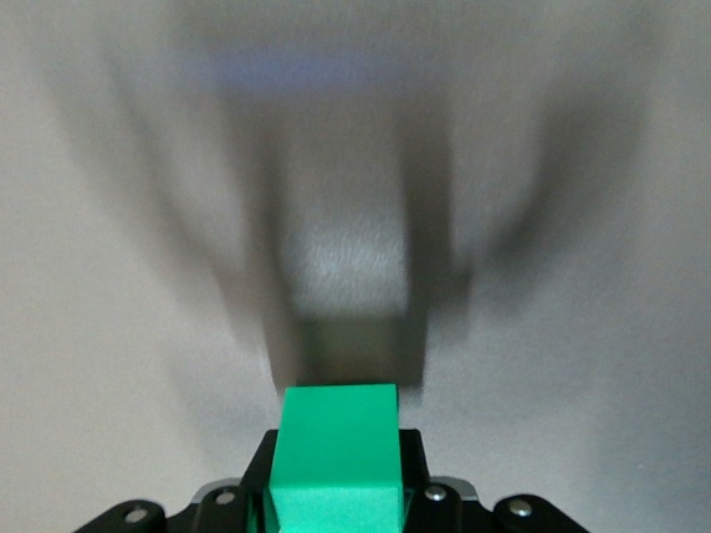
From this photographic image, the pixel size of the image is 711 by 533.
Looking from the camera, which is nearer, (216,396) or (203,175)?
(203,175)

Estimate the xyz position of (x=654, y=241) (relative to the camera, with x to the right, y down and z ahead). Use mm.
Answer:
(82, -7, 128)

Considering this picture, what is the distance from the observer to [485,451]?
6.95 inches

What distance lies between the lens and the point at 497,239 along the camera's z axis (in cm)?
13.1

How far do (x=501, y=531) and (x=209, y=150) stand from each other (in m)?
0.113

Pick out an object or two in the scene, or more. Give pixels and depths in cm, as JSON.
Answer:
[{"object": "green cube", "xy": [337, 462], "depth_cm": 12.3}]

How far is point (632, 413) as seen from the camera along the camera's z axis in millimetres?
164

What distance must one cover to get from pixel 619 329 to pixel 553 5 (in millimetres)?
96

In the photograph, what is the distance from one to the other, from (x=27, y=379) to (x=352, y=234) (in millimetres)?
127

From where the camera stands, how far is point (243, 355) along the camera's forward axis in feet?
0.517

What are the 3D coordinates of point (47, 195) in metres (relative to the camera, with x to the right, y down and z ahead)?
(-0.081, -0.019, 0.130)

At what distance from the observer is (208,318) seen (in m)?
0.150

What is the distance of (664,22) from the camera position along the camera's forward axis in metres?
0.101

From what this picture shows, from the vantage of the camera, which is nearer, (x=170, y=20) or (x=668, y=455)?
(x=170, y=20)

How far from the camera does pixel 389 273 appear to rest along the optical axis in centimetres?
13.8

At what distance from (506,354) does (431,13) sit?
0.102 metres

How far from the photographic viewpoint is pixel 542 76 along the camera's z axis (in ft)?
0.355

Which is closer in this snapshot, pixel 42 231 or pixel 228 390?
pixel 42 231
